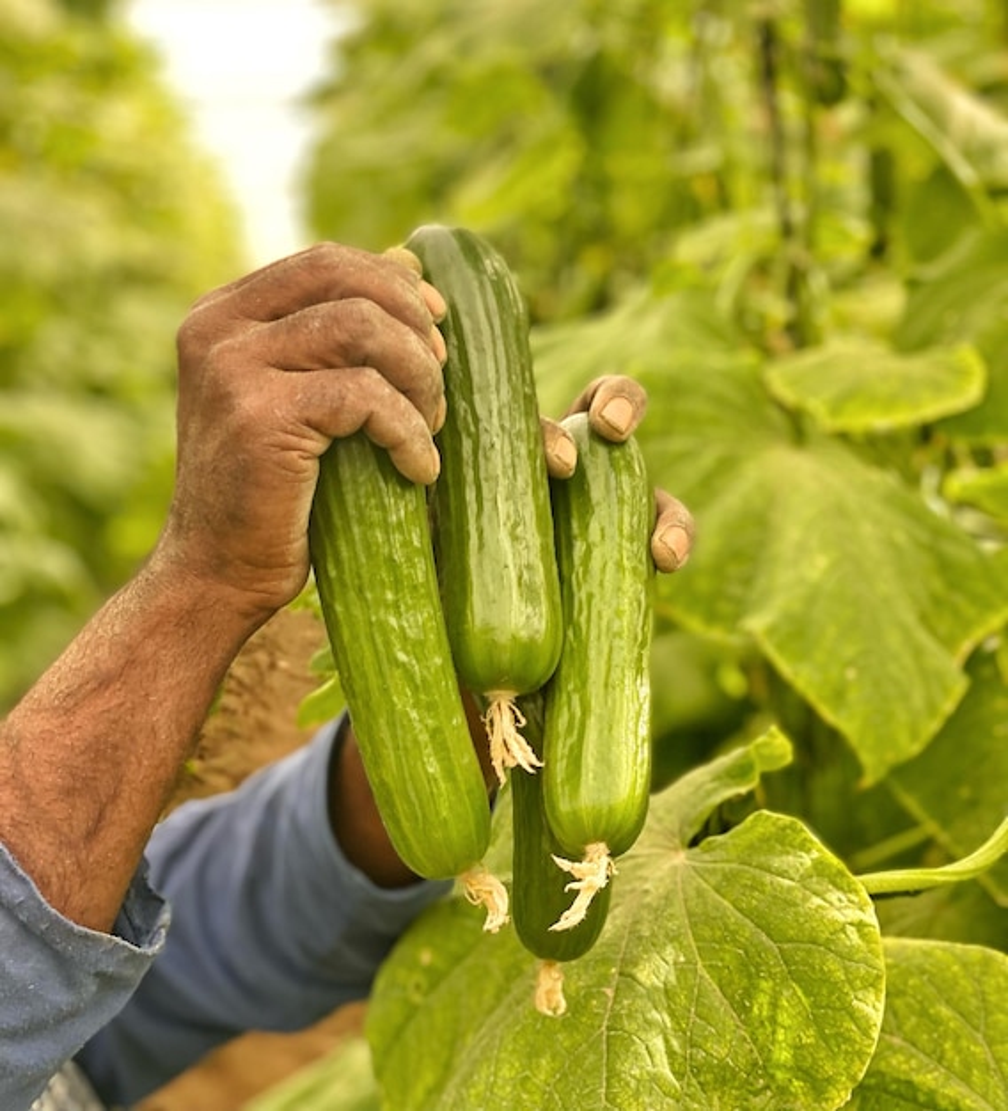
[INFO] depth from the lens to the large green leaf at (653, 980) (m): 0.61
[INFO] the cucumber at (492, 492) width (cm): 3
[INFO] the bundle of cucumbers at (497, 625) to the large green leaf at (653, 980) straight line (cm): 12
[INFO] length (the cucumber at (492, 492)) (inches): 6
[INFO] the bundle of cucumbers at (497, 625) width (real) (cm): 8
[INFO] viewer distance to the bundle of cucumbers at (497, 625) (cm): 55
